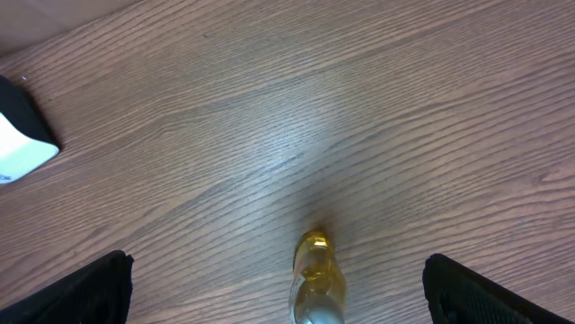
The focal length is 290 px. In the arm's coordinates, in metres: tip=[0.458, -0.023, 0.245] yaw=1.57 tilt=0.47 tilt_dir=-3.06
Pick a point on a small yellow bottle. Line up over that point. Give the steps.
Small yellow bottle: pixel (318, 287)
Going straight down, the gripper lands at: (295, 199)
Error right in the picture ≈ 0.018 m
Error up in the picture ≈ -0.047 m
Picture right, in the arm's axes = (cos(yaw), sin(yaw)) = (cos(1.57), sin(1.57)) = (0.001, 1.000)
Picture up, in the arm's axes = (-sin(yaw), cos(yaw)) = (-1.000, 0.001)
Move = error right × picture right + error up × picture up = 0.018 × (0.001, 1.000) + (-0.047) × (-1.000, 0.001) = (0.047, 0.018) m
New position = tip + move = (0.458, -0.023) + (0.047, 0.018) = (0.505, -0.005) m
Length of the move = √(0.047² + 0.018²) = 0.050 m
Lined up to begin with (within 0.02 m)? 0.050 ≥ 0.02, so no
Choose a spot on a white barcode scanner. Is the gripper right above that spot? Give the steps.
White barcode scanner: pixel (29, 148)
Going straight down, the gripper lands at: (295, 199)
Error right in the picture ≈ -0.304 m
Error up in the picture ≈ 0.059 m
Picture right, in the arm's axes = (cos(yaw), sin(yaw)) = (cos(1.57), sin(1.57)) = (0.001, 1.000)
Picture up, in the arm's axes = (-sin(yaw), cos(yaw)) = (-1.000, 0.001)
Move = error right × picture right + error up × picture up = -0.304 × (0.001, 1.000) + 0.059 × (-1.000, 0.001) = (-0.059, -0.304) m
New position = tip + move = (0.458, -0.023) + (-0.059, -0.304) = (0.399, -0.327) m
Length of the move = √((-0.059)² + (-0.304)²) = 0.310 m
Lined up (within 0.02 m)? 0.310 ≥ 0.02, so no
